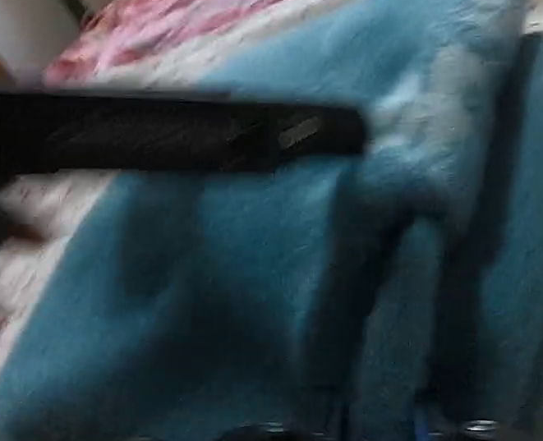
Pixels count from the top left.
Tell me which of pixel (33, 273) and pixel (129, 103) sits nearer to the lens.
pixel (129, 103)
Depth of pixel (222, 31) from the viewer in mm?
about 667 millimeters
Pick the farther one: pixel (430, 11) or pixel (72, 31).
pixel (72, 31)
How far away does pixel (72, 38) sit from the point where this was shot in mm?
about 2557 millimeters
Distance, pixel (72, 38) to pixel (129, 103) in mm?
about 2699 millimeters
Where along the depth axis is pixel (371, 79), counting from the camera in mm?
about 198 millimeters
